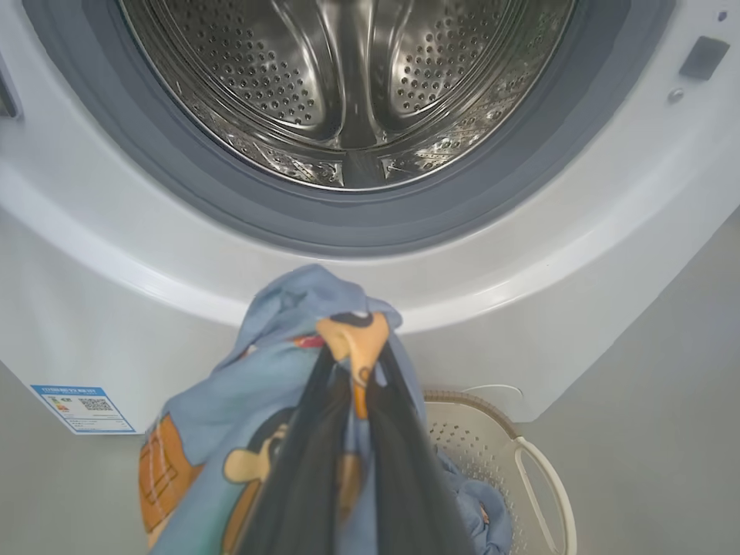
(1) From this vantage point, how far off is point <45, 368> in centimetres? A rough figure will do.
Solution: 32 centimetres
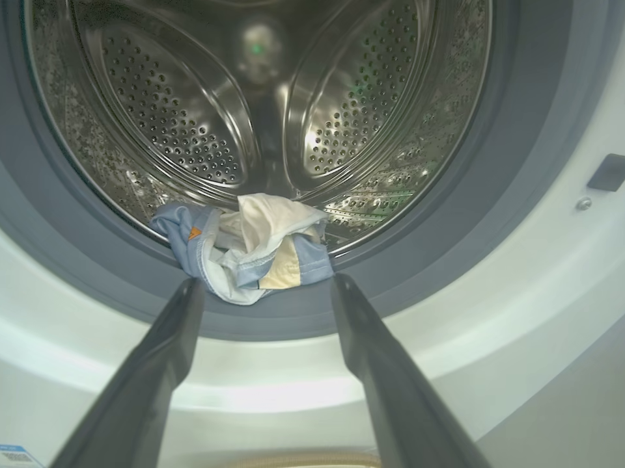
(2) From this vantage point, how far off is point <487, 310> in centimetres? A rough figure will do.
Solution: 25 centimetres
